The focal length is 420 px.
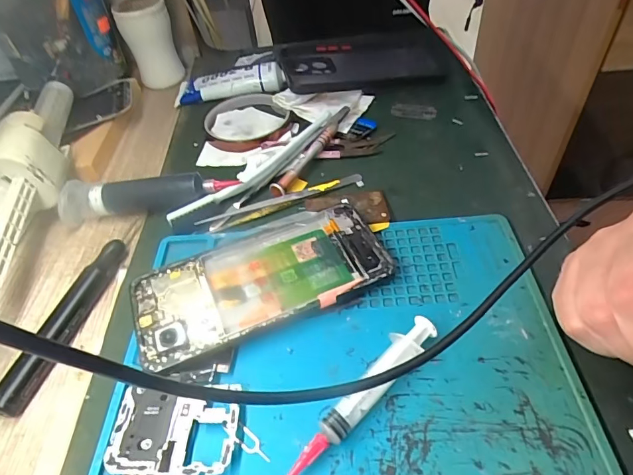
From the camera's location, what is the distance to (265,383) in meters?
0.235

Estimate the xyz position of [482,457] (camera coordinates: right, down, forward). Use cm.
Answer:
(7.8, 10.4, 19.9)

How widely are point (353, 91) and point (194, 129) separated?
16.0cm

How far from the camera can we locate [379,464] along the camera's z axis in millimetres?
201

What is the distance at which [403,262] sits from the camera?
0.920 feet

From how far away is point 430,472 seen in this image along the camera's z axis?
0.197 meters

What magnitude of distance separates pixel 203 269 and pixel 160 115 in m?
0.243

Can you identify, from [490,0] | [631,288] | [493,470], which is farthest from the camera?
[490,0]

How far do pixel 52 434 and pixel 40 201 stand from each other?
0.178 metres

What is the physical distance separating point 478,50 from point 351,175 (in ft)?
3.260

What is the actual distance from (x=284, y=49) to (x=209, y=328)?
1.066ft

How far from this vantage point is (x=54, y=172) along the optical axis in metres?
0.323

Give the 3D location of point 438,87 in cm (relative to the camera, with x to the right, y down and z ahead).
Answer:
(12.1, -14.9, 41.9)

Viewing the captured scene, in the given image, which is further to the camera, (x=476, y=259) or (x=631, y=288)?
(x=476, y=259)

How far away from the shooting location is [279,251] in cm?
28.8

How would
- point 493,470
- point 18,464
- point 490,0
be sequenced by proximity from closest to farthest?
point 493,470
point 18,464
point 490,0

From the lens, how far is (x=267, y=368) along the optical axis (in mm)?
240

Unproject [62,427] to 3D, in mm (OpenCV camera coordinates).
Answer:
(-139, 104, 231)

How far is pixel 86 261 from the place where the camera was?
12.40 inches

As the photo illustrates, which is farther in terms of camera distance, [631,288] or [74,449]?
[74,449]

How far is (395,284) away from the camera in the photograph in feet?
0.880

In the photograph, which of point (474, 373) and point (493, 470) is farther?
point (474, 373)

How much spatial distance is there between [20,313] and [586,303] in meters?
0.336
